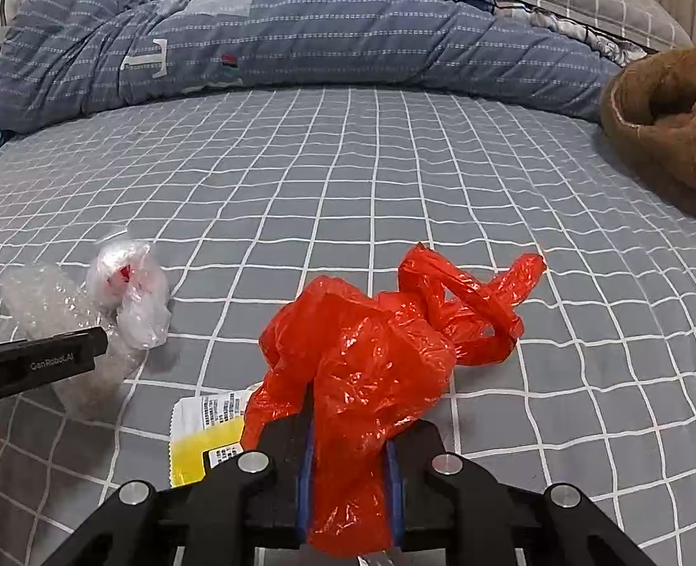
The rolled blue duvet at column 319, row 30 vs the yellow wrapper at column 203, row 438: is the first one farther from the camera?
yes
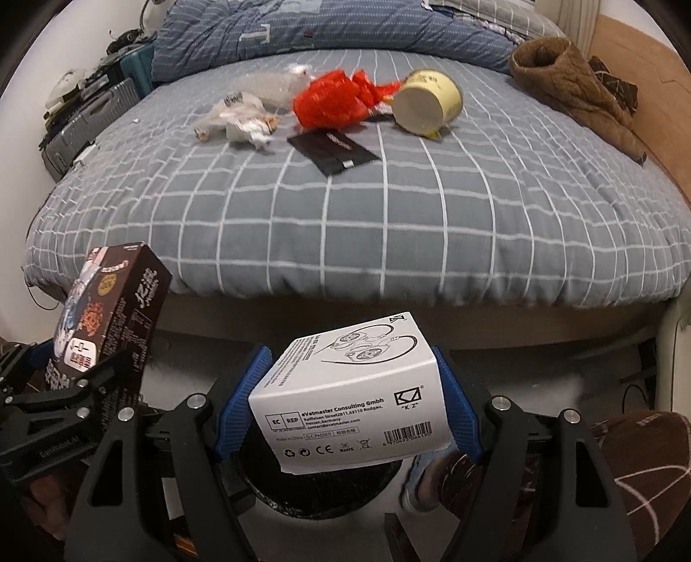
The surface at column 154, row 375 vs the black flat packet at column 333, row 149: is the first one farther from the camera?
yes
